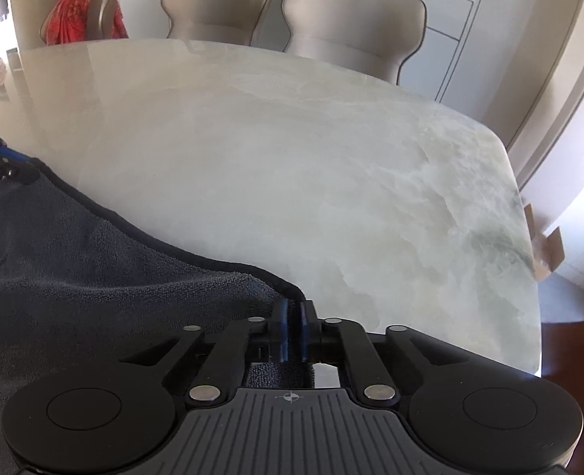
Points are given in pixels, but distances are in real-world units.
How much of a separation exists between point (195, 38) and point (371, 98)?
0.93 metres

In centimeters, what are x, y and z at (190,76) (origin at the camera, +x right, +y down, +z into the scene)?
(-13.8, -21.9, 34.4)

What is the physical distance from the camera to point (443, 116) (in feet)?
1.19

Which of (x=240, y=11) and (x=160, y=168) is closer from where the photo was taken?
(x=160, y=168)

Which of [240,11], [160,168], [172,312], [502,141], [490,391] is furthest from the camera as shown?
[502,141]

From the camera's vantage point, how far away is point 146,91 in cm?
31.5

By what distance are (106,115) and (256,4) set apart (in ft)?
2.53

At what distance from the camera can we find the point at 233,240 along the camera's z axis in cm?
20.3

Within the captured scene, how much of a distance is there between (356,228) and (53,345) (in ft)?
0.73

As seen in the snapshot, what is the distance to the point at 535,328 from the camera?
7.26 inches

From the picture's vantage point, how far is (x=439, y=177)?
0.28 m

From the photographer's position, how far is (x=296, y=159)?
0.26 meters

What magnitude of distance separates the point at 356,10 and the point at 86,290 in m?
0.99

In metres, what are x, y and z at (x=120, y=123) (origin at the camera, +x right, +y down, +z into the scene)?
(-0.190, -0.127, 0.272)

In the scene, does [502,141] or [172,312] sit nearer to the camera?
[172,312]

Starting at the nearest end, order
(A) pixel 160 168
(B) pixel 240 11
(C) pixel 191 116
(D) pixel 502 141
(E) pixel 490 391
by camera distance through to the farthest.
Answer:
(E) pixel 490 391, (A) pixel 160 168, (C) pixel 191 116, (B) pixel 240 11, (D) pixel 502 141

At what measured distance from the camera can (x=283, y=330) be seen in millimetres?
103

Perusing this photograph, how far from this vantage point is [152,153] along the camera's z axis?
0.25 metres

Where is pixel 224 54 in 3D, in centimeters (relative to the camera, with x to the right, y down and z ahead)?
(-10.7, -28.9, 39.6)

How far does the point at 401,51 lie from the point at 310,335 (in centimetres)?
93.8

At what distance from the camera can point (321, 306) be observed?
18.2cm

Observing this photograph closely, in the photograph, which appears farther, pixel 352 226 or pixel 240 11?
pixel 240 11

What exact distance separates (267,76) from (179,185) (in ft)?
0.74
